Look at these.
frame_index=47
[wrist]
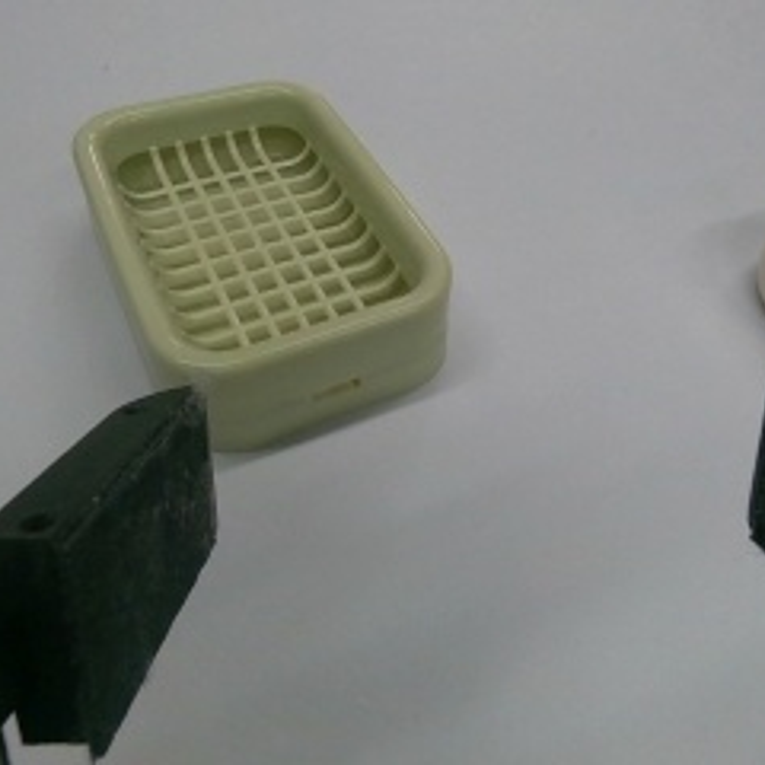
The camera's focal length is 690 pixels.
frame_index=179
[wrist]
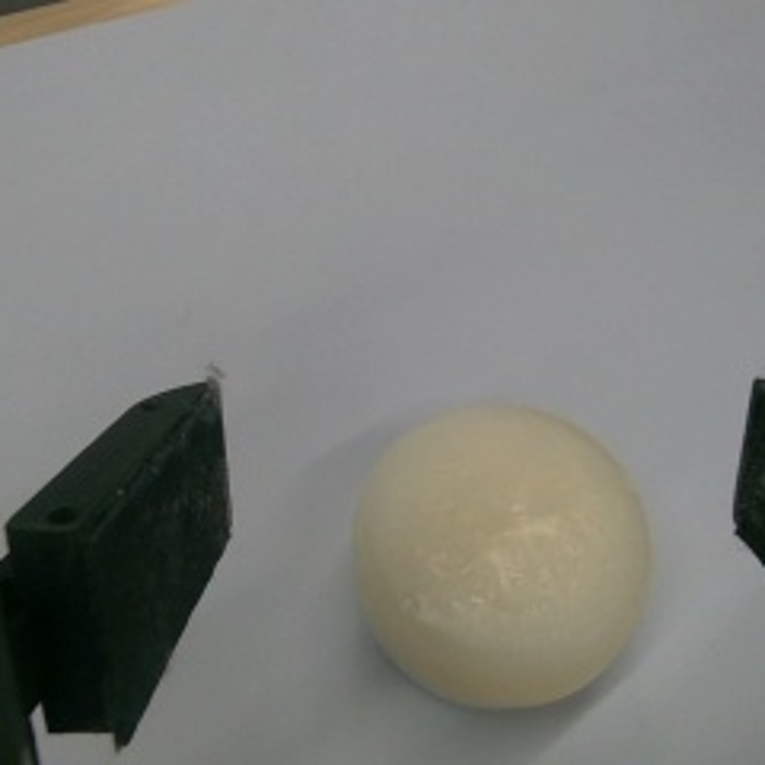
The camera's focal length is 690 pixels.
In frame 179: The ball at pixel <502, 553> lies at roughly 5.6 inches from the camera.
